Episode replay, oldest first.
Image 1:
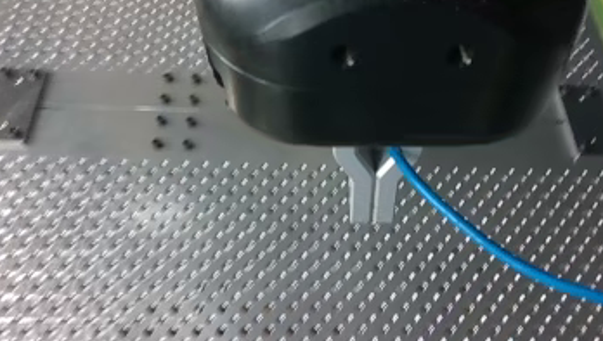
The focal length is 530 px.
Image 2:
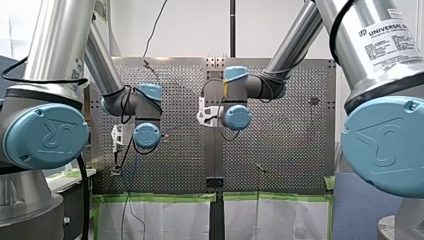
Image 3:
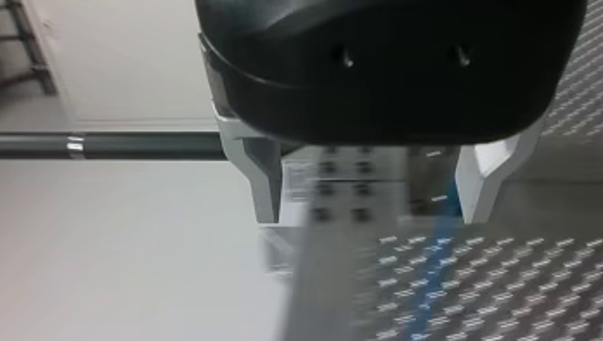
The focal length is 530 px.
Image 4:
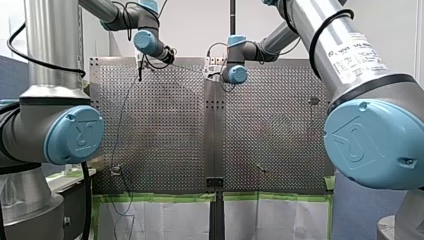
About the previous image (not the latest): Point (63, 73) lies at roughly 1744 millimeters from the camera.
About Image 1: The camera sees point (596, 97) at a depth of 600 millimeters.
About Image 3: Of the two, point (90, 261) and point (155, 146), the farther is point (90, 261).
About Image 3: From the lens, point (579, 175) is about 409 millimeters away.
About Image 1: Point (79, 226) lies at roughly 502 millimeters from the camera.
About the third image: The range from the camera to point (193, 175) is 1513 millimeters.
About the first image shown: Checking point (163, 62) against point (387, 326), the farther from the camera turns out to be point (163, 62).
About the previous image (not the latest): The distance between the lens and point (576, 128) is 462 millimeters.
